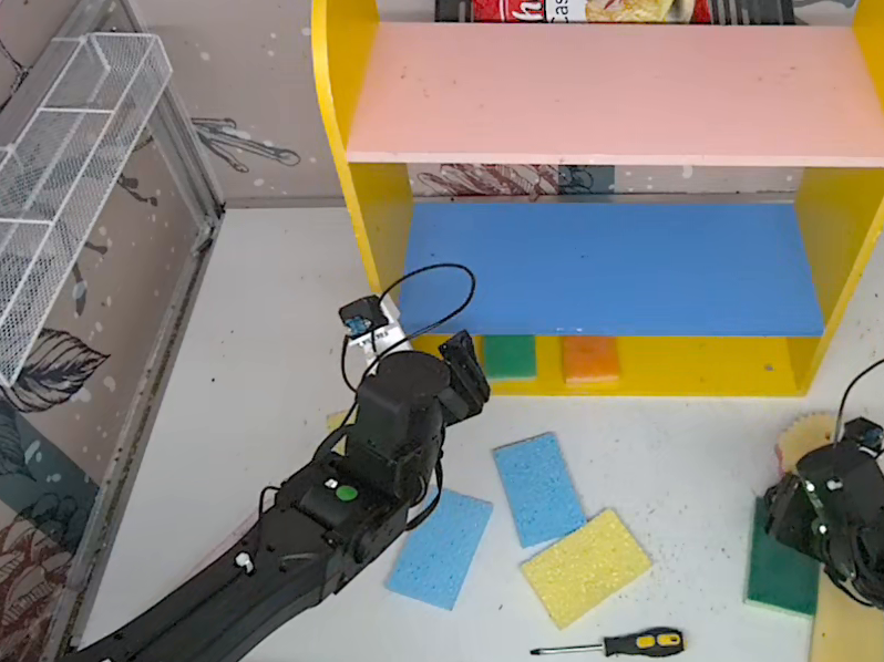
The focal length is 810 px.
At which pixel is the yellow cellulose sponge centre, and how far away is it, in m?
(588, 564), 0.870 m
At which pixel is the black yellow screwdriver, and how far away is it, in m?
(650, 641), 0.810 m
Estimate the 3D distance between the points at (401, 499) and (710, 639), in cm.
40.4
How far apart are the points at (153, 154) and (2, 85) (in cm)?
28.8
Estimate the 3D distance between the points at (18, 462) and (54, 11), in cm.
50.5
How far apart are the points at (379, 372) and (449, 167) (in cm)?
66.3
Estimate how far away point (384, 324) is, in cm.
71.7
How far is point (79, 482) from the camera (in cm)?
95.5
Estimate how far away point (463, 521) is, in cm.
90.1
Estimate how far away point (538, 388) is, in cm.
100.3
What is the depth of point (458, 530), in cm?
89.4
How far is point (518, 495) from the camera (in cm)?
92.1
